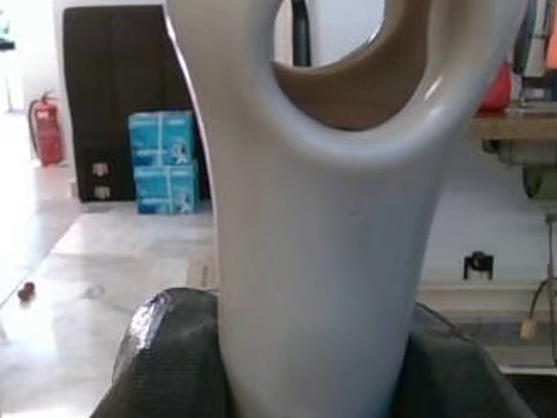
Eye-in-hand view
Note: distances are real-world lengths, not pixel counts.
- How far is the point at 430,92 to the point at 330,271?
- 2 cm
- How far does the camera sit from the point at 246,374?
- 7 cm
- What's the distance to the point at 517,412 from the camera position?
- 7 cm
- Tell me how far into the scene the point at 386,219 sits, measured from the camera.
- 6 cm
